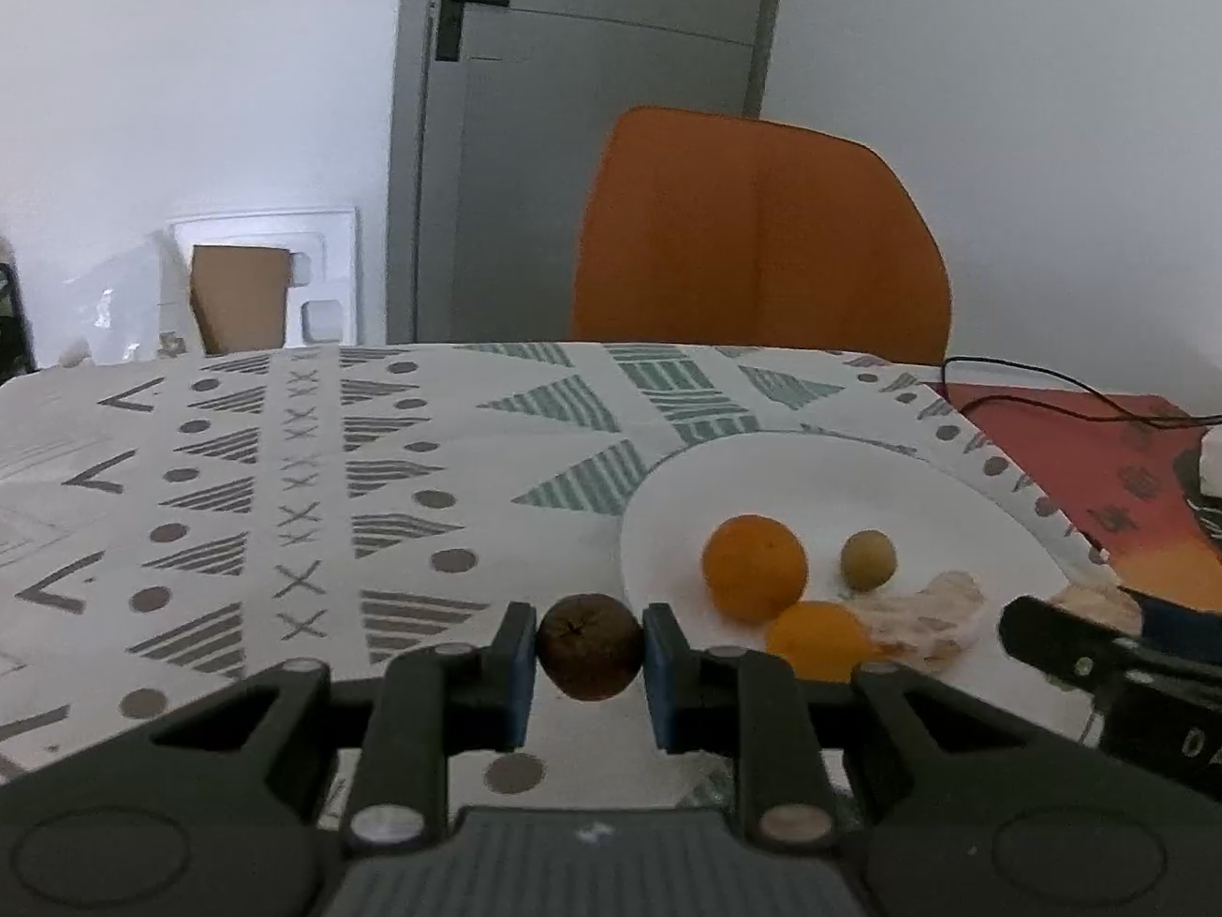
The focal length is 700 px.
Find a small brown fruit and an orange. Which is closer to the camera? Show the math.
Small brown fruit: at (587, 634), depth ≈ 13.4 cm
Orange: at (753, 563), depth ≈ 25.4 cm
Compare the depths: 13.4 < 25.4
Closer to the camera: small brown fruit
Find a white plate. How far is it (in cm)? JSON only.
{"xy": [821, 486], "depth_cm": 32.2}
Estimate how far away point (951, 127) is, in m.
0.992
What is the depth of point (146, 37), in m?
1.089
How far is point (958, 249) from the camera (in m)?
1.030
